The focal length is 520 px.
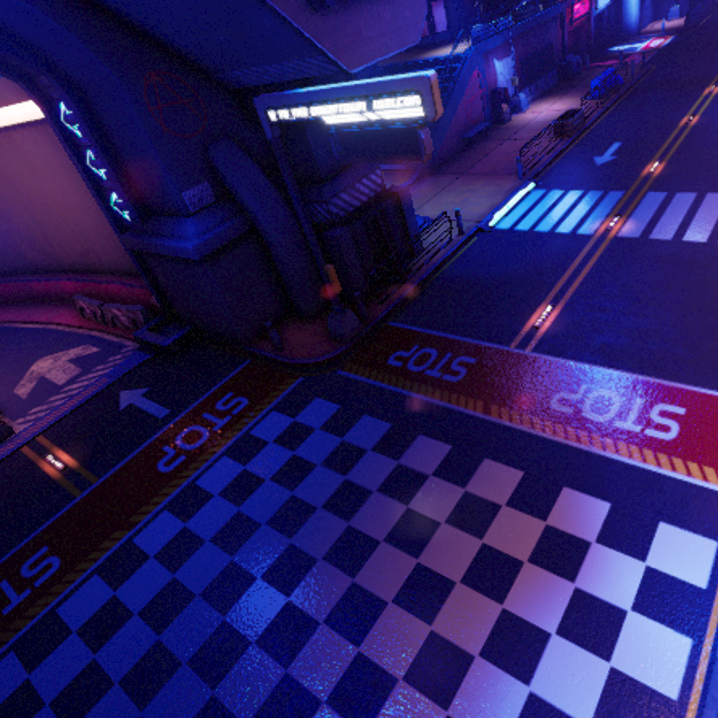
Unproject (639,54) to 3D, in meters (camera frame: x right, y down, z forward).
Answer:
(21.69, -23.52, 36.73)

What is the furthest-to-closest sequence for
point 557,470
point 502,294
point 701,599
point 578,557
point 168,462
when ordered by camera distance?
point 502,294, point 168,462, point 557,470, point 578,557, point 701,599

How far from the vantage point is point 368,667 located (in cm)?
884

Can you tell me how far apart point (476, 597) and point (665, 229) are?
14173 mm

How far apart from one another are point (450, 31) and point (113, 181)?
3030 cm

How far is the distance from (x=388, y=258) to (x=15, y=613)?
1325 cm

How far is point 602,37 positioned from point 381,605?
50.7 meters

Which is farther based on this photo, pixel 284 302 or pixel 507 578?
pixel 284 302

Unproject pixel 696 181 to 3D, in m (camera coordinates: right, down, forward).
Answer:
(13.19, -6.93, 18.57)

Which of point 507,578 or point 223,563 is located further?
point 223,563

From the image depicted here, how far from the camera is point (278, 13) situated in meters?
11.1

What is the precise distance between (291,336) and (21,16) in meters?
10.5

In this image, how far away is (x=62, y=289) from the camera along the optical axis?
2598 cm

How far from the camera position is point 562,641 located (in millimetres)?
8120

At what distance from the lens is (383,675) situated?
8.66 m

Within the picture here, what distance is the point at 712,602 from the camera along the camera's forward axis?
7.79m

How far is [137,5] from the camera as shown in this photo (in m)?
12.6

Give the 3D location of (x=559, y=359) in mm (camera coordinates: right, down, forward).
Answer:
(5347, -12, 13183)

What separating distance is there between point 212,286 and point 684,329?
545 inches

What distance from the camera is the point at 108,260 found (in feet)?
76.6

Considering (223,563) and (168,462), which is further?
(168,462)

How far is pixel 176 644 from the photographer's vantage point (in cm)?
1035

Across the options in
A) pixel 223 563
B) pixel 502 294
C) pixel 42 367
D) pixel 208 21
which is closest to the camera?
pixel 223 563
